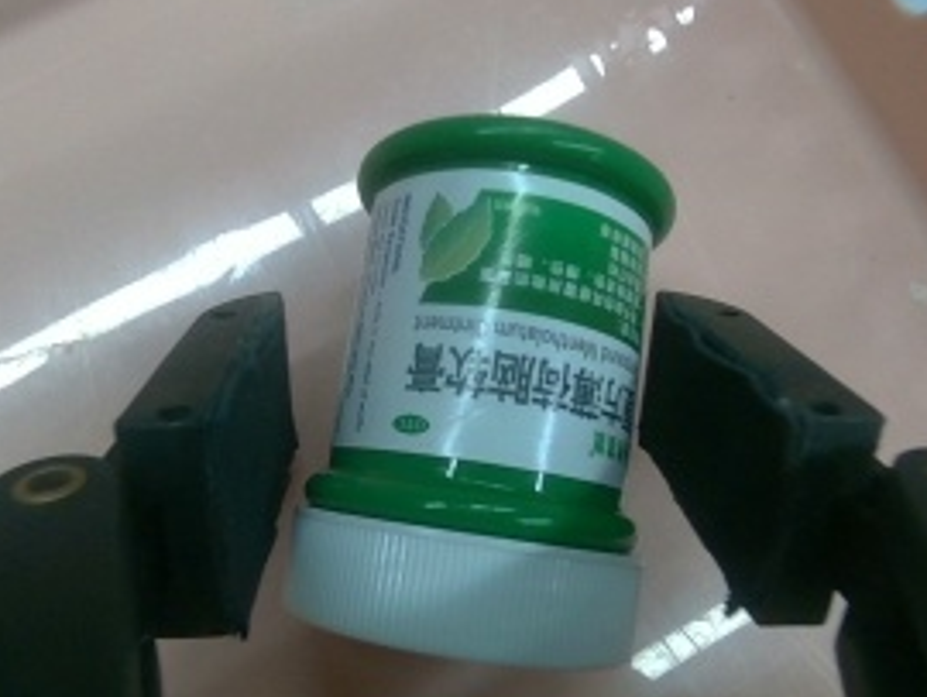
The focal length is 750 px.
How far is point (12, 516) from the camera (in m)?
0.07
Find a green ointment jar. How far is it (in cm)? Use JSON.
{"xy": [468, 533], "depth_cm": 7.2}
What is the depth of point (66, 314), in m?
0.11
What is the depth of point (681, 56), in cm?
12.0
